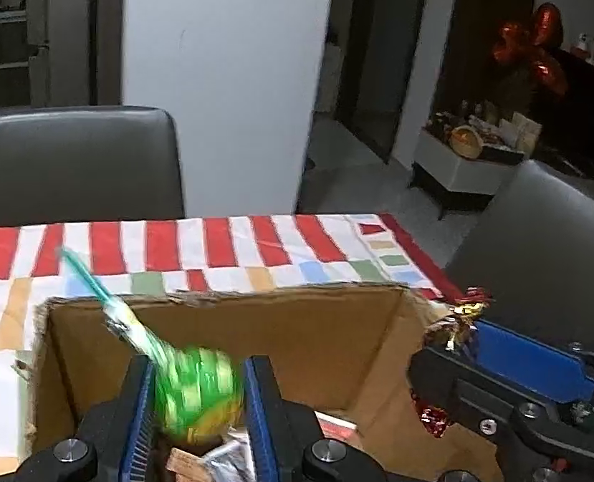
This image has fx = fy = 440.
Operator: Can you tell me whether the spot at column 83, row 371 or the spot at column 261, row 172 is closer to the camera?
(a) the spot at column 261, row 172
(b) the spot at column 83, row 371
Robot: b
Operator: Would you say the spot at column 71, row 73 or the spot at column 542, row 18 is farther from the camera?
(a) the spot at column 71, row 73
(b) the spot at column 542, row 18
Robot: b
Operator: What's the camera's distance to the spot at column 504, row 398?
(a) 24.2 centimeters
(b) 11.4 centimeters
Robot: b
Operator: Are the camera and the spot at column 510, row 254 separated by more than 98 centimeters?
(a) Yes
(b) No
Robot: b
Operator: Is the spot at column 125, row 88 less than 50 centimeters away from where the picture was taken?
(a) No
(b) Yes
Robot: a
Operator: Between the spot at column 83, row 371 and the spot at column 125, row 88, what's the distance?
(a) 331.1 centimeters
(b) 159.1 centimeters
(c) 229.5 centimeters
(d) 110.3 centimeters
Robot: d
